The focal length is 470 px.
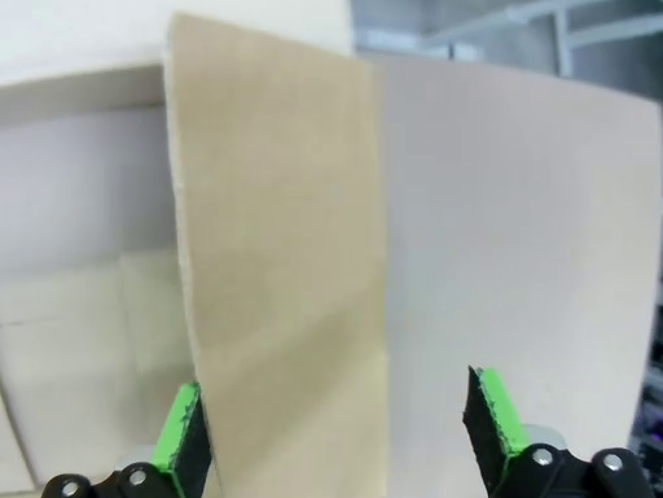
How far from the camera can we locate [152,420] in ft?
0.95

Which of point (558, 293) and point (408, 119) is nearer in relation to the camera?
point (408, 119)

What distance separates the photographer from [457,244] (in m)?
0.37

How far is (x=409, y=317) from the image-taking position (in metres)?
0.36

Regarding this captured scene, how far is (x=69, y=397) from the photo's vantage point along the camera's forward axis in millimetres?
268

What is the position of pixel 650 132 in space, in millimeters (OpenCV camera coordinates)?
(379, -144, 463)

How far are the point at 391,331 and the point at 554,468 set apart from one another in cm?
27.0

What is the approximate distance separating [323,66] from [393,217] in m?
0.18

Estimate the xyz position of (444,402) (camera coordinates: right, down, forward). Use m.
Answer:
(0.100, 0.133, 0.391)

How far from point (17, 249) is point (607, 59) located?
1991mm

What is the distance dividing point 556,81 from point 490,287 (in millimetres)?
204

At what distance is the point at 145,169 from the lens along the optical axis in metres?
0.27

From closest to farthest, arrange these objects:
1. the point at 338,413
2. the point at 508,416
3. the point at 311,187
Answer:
the point at 508,416
the point at 311,187
the point at 338,413

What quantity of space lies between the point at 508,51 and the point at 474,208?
4.071 feet

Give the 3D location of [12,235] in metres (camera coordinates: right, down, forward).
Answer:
(-0.194, -0.011, 0.243)

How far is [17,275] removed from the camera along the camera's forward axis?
9.73 inches

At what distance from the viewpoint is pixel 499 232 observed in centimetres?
38.5

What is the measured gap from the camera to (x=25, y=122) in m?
0.24

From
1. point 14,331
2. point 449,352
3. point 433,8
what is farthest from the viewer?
point 433,8

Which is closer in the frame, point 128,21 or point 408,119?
point 128,21

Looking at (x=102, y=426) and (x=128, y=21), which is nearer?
(x=128, y=21)

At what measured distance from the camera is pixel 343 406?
0.21 metres

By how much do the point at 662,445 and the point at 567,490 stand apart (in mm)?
1575
